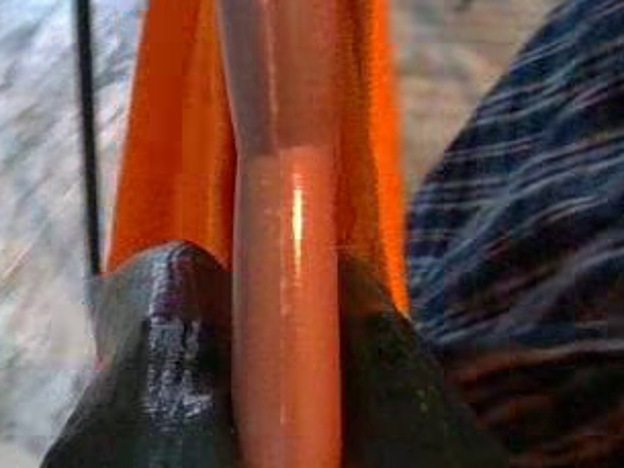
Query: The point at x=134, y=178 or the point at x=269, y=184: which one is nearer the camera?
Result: The point at x=269, y=184 sits closer.
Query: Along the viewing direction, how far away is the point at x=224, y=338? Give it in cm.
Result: That's 6.8 centimeters.
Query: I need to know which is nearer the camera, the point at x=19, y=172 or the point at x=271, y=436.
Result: The point at x=271, y=436, I think.
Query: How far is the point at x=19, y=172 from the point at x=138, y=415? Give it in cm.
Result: It comes to 99.2 centimeters.
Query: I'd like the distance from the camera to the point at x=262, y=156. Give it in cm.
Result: About 6.7 centimeters from the camera.
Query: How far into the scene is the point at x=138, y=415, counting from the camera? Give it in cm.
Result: Roughly 5.9 centimeters.
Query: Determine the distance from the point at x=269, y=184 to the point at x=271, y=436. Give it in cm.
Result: That's roughly 2.0 centimeters.
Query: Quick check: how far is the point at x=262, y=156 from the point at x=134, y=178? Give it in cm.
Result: Around 11.8 centimeters.
